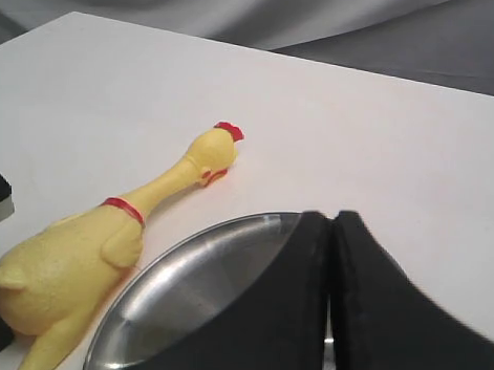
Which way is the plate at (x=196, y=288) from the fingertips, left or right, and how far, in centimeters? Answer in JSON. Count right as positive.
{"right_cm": -11.0}

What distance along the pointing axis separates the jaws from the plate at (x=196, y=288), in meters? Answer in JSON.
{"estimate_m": 0.287}

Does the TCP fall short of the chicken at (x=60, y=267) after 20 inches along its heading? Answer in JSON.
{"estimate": false}

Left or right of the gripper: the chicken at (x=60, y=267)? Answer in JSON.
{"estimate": "left"}

